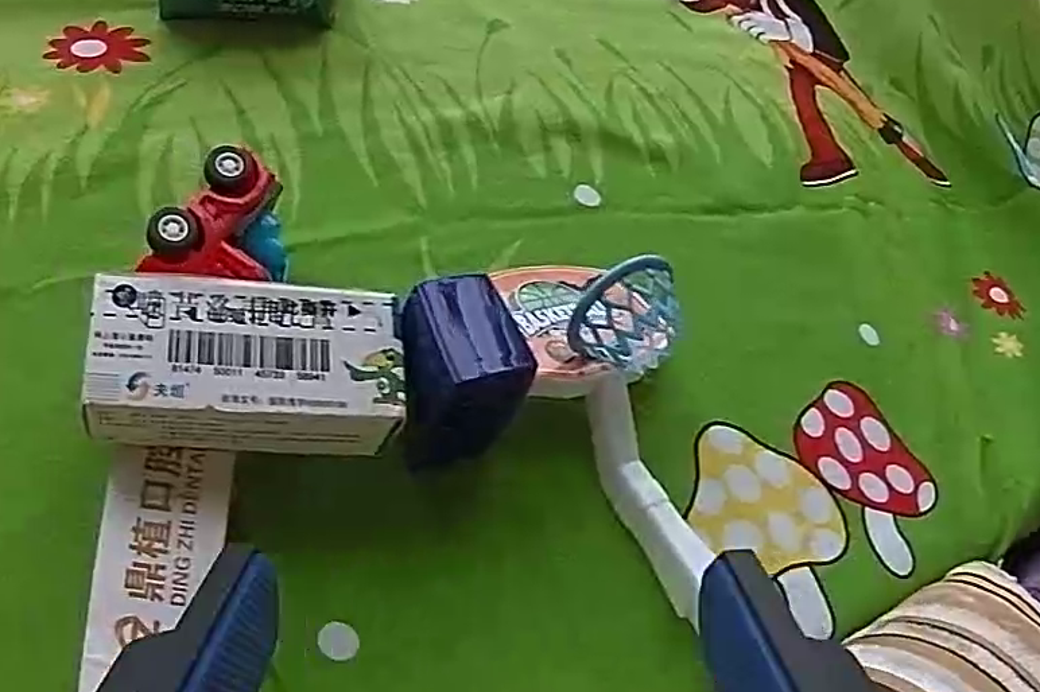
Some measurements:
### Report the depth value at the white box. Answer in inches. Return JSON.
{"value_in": 7.0}

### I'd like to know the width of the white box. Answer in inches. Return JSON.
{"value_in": 1.5}

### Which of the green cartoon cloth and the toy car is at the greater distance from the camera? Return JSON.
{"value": "green cartoon cloth"}

